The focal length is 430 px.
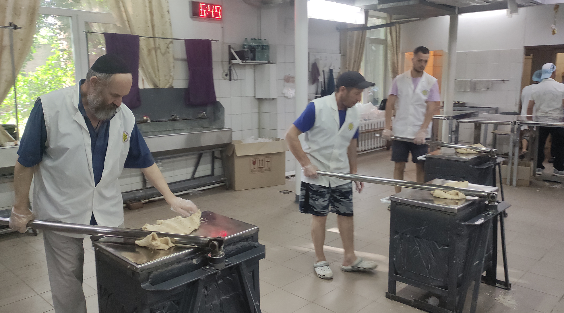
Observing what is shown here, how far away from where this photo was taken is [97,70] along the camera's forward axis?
1790 mm

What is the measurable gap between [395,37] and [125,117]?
26.2 ft

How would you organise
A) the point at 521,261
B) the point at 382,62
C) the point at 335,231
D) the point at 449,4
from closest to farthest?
1. the point at 521,261
2. the point at 335,231
3. the point at 449,4
4. the point at 382,62

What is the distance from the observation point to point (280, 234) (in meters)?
3.94

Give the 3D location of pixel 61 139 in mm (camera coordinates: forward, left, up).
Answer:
(1837, 936, 73)

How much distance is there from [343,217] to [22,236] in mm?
3027

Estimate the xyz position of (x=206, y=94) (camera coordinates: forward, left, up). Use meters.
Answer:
(5.44, 0.95, 0.78)

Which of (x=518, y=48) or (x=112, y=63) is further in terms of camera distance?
(x=518, y=48)

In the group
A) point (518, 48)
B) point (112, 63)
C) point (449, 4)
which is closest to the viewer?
point (112, 63)

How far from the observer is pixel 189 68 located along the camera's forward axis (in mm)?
5259

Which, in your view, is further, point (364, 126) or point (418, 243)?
point (364, 126)

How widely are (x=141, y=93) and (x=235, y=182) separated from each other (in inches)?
61.8

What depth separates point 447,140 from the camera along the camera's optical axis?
21.8ft

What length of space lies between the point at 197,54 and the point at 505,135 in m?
5.58

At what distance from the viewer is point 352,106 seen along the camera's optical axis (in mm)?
2964

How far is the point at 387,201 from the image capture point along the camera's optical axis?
2.60 metres

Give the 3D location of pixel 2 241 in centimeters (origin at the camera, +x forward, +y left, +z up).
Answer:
(386, 250, -77)

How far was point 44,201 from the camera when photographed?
6.31 ft

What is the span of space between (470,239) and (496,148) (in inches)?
230

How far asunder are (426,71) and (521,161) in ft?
12.1

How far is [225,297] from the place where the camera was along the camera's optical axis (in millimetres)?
1749

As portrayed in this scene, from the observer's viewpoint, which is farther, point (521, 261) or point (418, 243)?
point (521, 261)

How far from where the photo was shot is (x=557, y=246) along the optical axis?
142 inches
